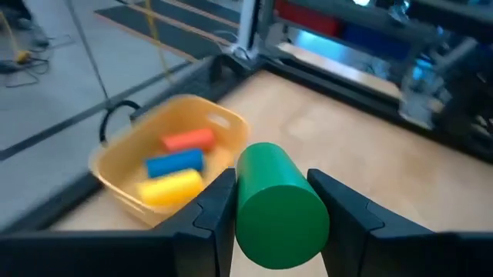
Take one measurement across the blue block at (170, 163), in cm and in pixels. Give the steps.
True size ≈ 6.0 cm
Edges: (146, 167), (203, 159)
Size in pixels = sqrt((203 - 146)^2 + (167 - 159)^2) = 58 px
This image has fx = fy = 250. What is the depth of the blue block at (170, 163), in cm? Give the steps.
Depth = focal length * true size / size in pixels = 250 * 6.0 / 58 = 25.9 cm
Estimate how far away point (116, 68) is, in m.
1.904
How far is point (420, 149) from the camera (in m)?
0.414
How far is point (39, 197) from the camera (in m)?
1.050
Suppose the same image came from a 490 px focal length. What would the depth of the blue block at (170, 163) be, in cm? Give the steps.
Depth = focal length * true size / size in pixels = 490 * 6.0 / 58 = 50.7 cm
